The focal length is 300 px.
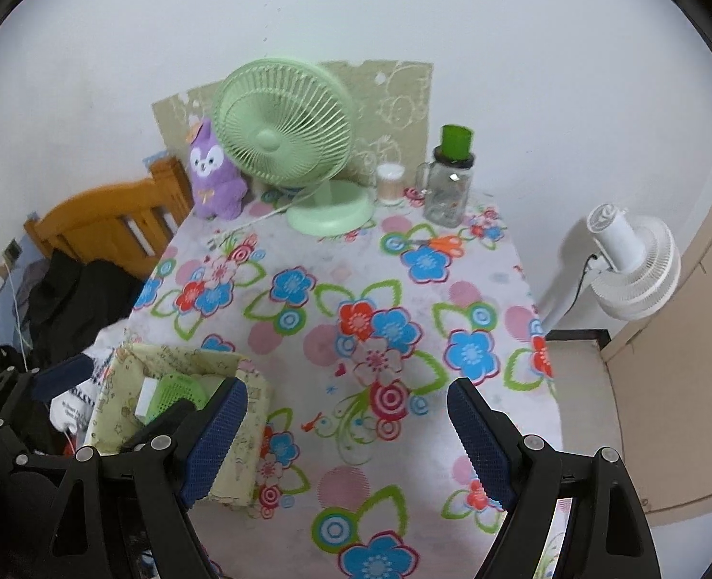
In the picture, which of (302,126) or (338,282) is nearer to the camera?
(302,126)

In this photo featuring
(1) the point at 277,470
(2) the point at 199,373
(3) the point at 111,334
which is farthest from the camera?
(3) the point at 111,334

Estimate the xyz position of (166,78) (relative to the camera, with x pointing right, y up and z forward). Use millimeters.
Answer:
(-392, 452, 406)

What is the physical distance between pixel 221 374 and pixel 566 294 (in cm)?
80.9

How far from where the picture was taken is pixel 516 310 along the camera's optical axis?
40.6 cm

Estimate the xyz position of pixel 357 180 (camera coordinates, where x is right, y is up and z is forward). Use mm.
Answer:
(5, 241, 623)

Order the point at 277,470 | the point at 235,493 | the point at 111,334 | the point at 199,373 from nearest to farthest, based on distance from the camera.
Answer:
the point at 235,493 < the point at 277,470 < the point at 199,373 < the point at 111,334

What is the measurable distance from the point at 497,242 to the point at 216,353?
49.1 cm

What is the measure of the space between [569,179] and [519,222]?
0.602ft

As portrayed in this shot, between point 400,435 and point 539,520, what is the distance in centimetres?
29.2

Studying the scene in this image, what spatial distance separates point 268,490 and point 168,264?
465mm

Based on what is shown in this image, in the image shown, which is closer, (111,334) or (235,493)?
(235,493)

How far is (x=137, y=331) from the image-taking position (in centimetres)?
41.1

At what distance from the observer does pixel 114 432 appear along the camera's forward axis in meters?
0.241

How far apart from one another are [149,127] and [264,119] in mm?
438

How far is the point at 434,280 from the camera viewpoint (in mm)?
450

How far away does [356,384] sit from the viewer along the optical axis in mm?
352

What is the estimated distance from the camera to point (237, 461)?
0.231m

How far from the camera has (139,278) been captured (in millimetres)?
863

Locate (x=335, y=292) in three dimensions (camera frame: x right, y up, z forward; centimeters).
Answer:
(-3.1, -0.5, 44.5)

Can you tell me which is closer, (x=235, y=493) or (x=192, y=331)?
(x=235, y=493)

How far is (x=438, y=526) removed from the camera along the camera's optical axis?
23.4 cm

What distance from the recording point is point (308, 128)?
0.325 m
